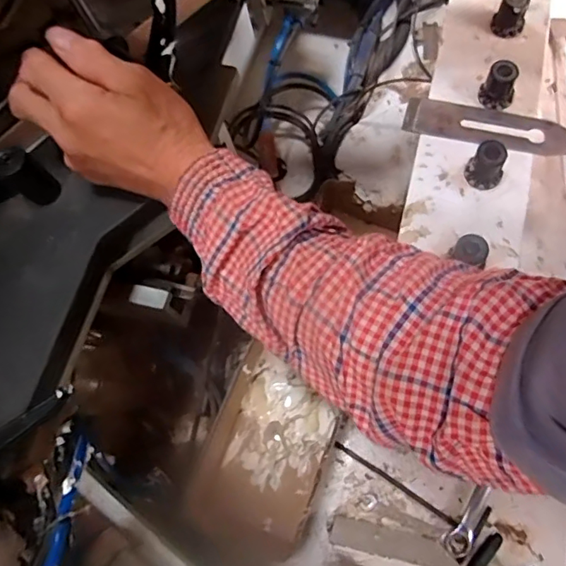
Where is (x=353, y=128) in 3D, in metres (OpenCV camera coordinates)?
(0.109, -0.233, 0.742)

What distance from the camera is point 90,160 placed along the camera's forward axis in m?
0.354

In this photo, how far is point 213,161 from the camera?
0.344m

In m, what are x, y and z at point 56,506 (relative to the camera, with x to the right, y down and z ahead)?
(-0.116, 0.117, 0.278)

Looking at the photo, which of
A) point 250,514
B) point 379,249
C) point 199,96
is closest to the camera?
point 379,249

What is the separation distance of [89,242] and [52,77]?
11.4 centimetres

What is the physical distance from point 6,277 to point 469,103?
1.517 ft

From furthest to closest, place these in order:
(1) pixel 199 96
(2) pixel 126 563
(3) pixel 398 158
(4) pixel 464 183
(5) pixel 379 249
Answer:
(3) pixel 398 158 > (4) pixel 464 183 > (1) pixel 199 96 > (2) pixel 126 563 > (5) pixel 379 249

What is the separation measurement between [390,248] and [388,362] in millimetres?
81

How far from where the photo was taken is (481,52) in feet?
1.751

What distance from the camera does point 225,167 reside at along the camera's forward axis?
0.343m

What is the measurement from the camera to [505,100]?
0.501 meters

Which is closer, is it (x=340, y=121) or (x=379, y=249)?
(x=379, y=249)

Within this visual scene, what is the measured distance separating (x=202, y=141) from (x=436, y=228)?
244 millimetres

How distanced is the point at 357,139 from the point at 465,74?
23.0 centimetres

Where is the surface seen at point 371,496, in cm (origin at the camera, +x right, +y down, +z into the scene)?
(10.8, 25.2, 58.5)

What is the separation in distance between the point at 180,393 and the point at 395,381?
18.13 inches

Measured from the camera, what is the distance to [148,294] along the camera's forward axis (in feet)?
1.484

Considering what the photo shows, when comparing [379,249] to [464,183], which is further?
[464,183]

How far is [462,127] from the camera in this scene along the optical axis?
506mm

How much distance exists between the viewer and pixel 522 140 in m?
0.492

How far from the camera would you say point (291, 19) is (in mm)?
616

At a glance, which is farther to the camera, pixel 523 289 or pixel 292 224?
pixel 292 224
